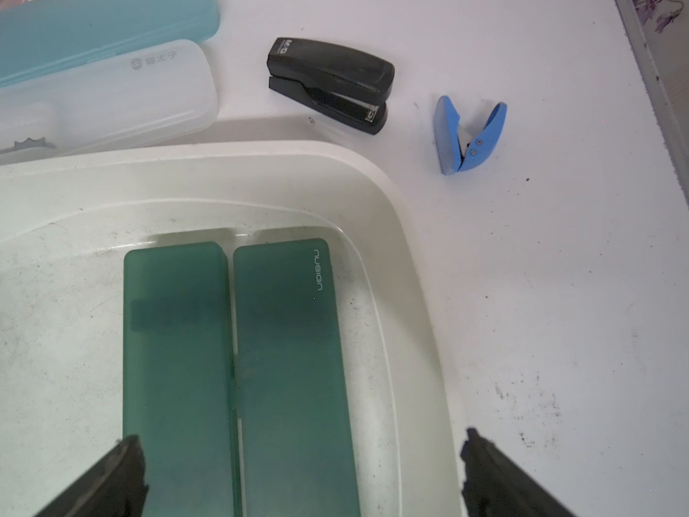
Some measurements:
- Is there more horizontal room between the blue clip and the left edge of the photo than between it and the right edge?
= yes
- Split the photo with one vertical cut so the black stapler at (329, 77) and the blue clip land in different parts: is the blue clip in the right or left part?
= right
